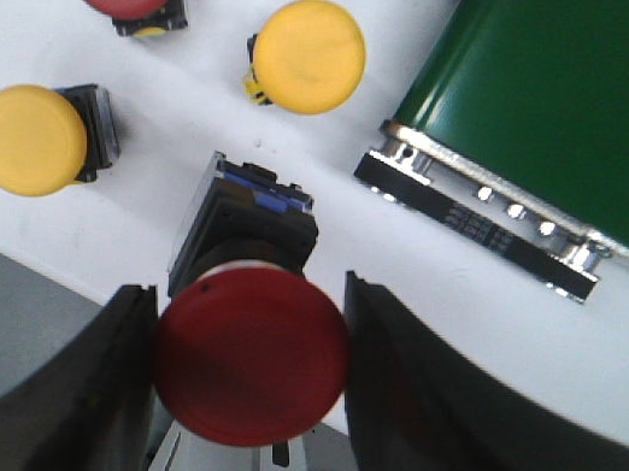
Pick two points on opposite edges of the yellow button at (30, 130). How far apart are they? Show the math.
Actual span ≈ 3.8 cm
Endpoints: (30, 86), (30, 195)
Apparent span = 195 − 86 = 109 px
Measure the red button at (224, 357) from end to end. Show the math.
Actual span ≈ 3.7 cm
Endpoints: (154, 357), (347, 357)
Apparent span = 347 − 154 = 193 px
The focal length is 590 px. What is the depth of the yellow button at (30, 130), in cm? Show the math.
Depth = focal length × actual span ÷ apparent span = 590 × 3.8 ÷ 109 = 20.6 cm
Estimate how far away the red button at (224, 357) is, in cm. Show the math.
Depth = focal length × actual span ÷ apparent span = 590 × 3.7 ÷ 193 = 11.3 cm
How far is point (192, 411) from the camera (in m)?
0.114
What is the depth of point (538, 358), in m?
0.303
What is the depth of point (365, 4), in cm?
27.2
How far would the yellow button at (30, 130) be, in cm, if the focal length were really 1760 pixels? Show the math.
Depth = focal length × actual span ÷ apparent span = 1760 × 3.8 ÷ 109 = 61.4 cm
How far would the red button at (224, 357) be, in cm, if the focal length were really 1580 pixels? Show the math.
Depth = focal length × actual span ÷ apparent span = 1580 × 3.7 ÷ 193 = 30.3 cm
